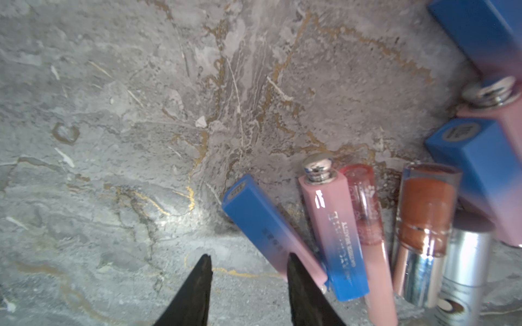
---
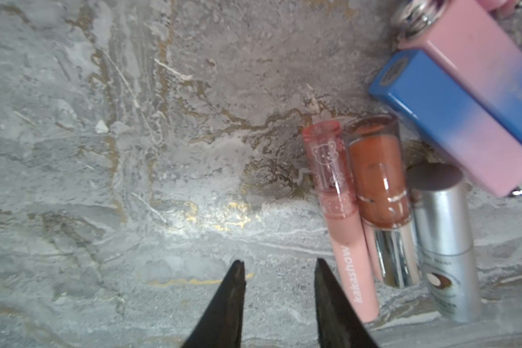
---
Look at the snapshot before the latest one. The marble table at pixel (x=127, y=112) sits 0.100 meters from the camera.
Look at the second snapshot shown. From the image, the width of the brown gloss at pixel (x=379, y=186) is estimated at 0.023 meters.
